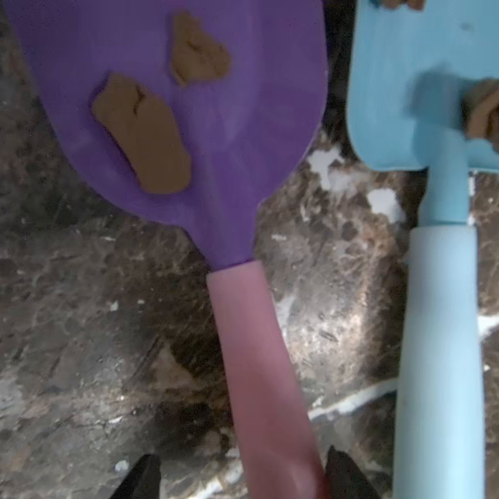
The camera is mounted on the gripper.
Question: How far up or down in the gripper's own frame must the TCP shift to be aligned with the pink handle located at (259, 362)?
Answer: Up 3.1 centimetres.

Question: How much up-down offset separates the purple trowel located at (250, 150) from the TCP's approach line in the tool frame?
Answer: Up 7.7 centimetres.

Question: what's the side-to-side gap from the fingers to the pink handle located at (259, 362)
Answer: Right 0.5 centimetres.

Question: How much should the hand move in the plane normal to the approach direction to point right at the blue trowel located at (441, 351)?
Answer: Right 5.9 centimetres, then up 2.8 centimetres.

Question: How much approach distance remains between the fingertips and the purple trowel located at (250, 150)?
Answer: Approximately 3.7 centimetres.

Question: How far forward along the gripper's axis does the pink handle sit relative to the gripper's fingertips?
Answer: Approximately 0.6 centimetres.

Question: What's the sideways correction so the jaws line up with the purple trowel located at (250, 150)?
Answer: Right 0.3 centimetres.

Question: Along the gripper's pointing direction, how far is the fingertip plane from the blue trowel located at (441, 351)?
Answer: Approximately 1.4 centimetres.

